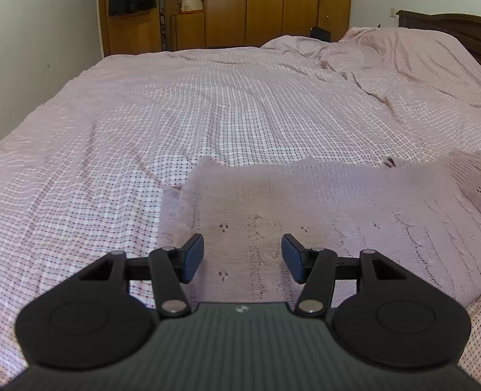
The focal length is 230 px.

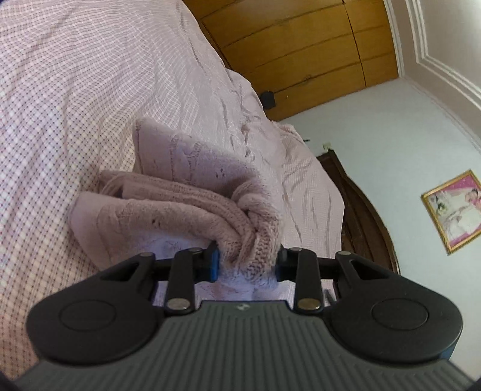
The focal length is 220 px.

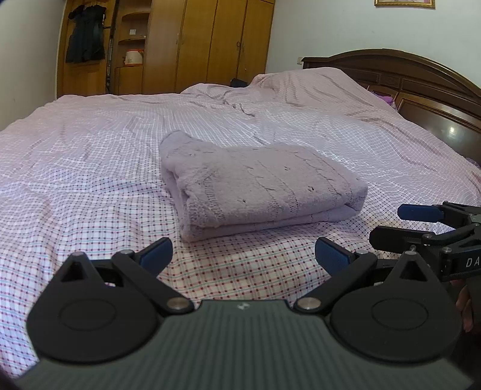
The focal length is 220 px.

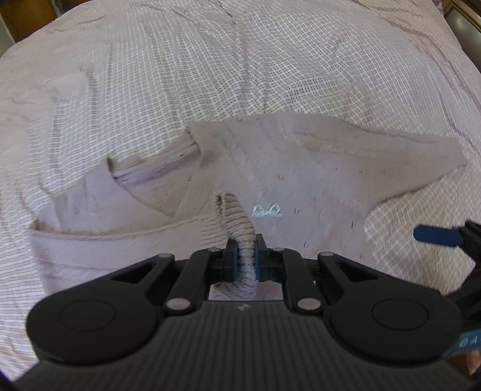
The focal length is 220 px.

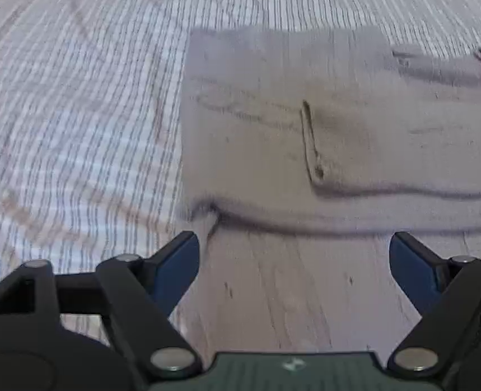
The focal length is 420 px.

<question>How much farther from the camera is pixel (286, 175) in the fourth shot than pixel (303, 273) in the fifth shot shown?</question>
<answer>43 mm.</answer>
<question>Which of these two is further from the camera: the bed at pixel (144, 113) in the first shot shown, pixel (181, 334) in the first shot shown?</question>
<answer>The bed at pixel (144, 113) in the first shot shown.</answer>
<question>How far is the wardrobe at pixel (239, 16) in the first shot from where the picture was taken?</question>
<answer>Approx. 2021 mm.</answer>
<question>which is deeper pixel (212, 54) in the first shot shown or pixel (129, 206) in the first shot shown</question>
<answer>Pixel (212, 54) in the first shot shown.</answer>
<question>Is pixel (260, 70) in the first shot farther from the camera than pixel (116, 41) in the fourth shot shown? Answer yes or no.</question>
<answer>Yes.</answer>
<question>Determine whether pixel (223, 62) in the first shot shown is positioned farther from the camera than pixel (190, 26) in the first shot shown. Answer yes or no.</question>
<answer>No.</answer>
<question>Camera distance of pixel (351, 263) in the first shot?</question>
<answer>Approx. 93 mm.</answer>
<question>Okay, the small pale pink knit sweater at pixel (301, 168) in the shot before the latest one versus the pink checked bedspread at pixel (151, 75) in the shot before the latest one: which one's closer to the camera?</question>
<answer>The small pale pink knit sweater.</answer>
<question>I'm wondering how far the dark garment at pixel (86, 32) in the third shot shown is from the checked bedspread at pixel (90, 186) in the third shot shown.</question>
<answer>Approx. 3121 mm.</answer>
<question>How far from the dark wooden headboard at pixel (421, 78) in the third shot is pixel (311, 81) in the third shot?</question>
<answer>Approx. 831 mm.</answer>
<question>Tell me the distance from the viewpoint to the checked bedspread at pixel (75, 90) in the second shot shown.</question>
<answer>Approx. 188 mm.</answer>
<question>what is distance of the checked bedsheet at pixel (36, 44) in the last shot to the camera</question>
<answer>Approx. 333 mm.</answer>
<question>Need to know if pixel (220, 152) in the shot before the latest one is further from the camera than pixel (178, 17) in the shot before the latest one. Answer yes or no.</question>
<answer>No.</answer>
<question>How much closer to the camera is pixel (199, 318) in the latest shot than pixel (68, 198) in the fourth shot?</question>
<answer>41 mm.</answer>
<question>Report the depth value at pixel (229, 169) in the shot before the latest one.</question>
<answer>Approx. 289 mm.</answer>
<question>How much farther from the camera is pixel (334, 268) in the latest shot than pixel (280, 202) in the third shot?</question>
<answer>44 mm.</answer>
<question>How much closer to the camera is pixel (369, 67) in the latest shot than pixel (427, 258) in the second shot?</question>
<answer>851 mm.</answer>
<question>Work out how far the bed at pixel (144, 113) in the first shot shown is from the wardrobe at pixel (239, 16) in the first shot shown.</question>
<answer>Approx. 2380 mm.</answer>
